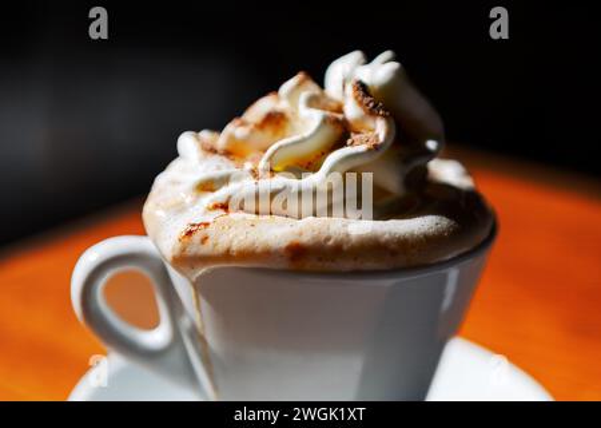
Give me the width of the cup handle, please.
Answer: 2.5 cm
What's the depth of the whipped cream swirl in this frame?
Answer: It's 31.5 cm away.
Is the whipped cream swirl or the white ceramic cup the larger object?
Answer: I'd go with the white ceramic cup.
At what distance from the camera does the white saucer appear?
Answer: Close to 35.3 cm.
What's the real length of the milk foam, longest dimension?
Answer: 8.5 cm.
